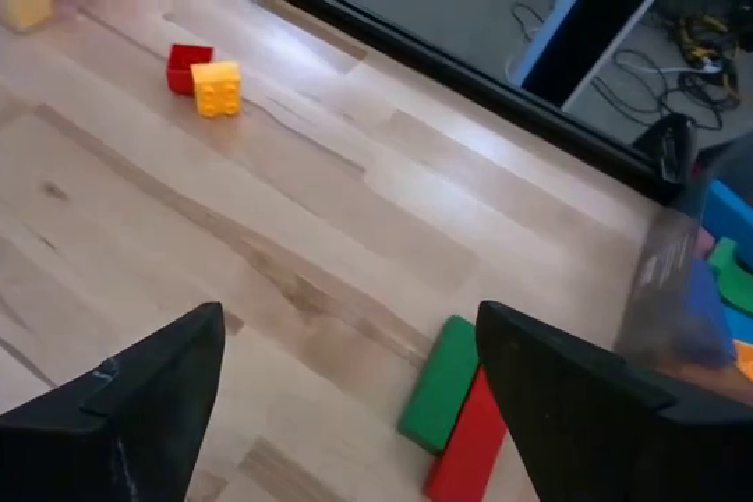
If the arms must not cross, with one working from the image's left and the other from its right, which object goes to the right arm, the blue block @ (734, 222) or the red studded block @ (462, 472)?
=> The blue block
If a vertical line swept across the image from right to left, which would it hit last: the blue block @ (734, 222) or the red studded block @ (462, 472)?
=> The red studded block
